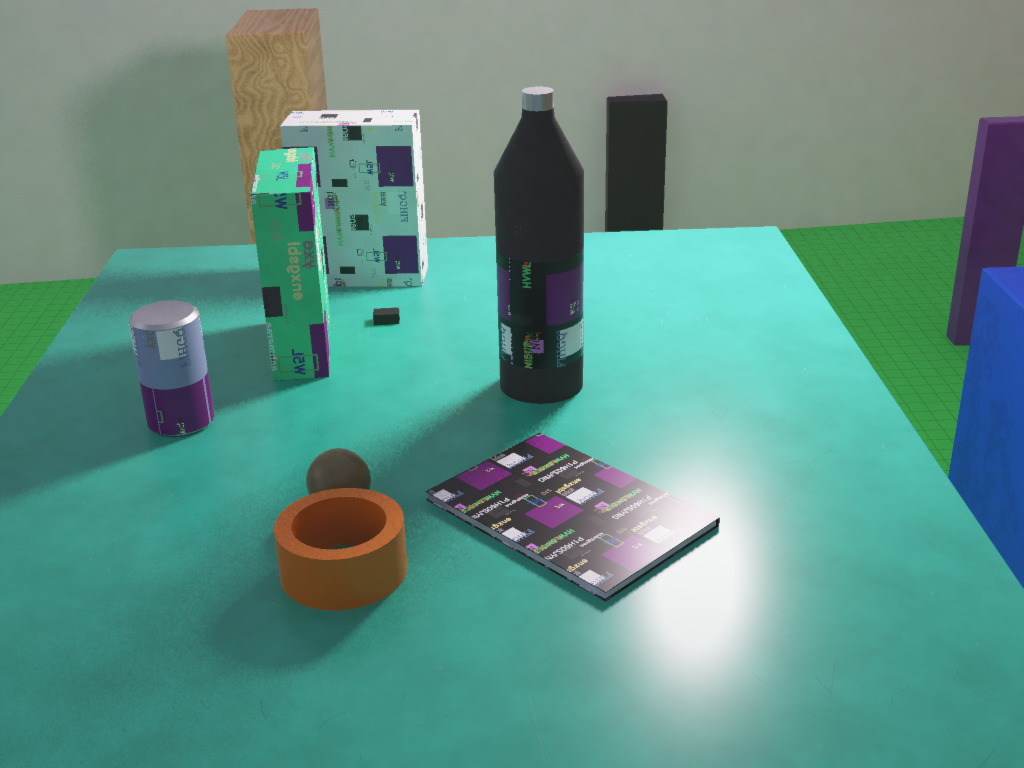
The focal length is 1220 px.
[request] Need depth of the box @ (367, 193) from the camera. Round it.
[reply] 5 ft
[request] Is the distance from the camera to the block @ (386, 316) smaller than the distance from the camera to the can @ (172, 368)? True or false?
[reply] False
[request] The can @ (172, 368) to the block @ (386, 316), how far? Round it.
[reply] 1 ft
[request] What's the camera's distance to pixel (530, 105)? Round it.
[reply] 4 ft
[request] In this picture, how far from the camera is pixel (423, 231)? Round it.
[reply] 5 ft
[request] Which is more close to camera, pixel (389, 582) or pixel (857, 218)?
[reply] Pixel (389, 582)
